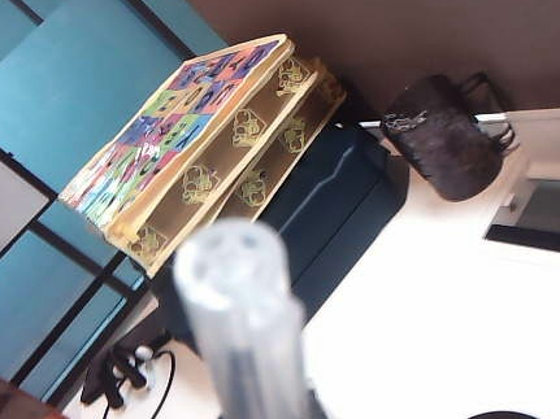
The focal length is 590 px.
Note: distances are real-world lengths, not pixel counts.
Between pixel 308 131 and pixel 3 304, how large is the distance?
8.243 ft

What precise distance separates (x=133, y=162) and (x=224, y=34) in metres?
0.218

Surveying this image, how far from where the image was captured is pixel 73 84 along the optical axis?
9.228 feet

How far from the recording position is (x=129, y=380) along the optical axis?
768 millimetres

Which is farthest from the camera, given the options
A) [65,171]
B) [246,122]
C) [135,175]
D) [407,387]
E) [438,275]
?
[65,171]

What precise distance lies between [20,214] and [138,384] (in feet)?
6.186

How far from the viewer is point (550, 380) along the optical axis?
0.374 meters

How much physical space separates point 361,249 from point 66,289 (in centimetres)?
256.3

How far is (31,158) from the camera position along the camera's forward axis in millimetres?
2718

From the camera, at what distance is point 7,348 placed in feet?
9.099

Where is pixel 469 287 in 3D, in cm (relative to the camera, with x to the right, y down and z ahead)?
(15.4, 6.3, 47.3)

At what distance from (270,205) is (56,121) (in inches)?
95.16

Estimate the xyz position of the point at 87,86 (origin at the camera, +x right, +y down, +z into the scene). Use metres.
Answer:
(-0.901, -0.583, 2.843)

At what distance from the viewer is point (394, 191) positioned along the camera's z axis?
60.2cm

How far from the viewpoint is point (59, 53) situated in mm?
2785

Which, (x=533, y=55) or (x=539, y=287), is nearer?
(x=539, y=287)

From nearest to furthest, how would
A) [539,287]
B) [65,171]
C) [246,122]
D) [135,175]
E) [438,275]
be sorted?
[539,287] < [438,275] < [246,122] < [135,175] < [65,171]

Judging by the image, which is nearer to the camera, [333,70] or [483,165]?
[483,165]

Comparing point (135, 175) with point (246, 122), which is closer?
point (246, 122)

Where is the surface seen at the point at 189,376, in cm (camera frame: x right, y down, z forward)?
(-10.0, 18.6, 68.8)

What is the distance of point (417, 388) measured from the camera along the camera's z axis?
1.463ft

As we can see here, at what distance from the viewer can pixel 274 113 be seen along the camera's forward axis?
1.988ft

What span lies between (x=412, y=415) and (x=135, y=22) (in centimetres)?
286.7
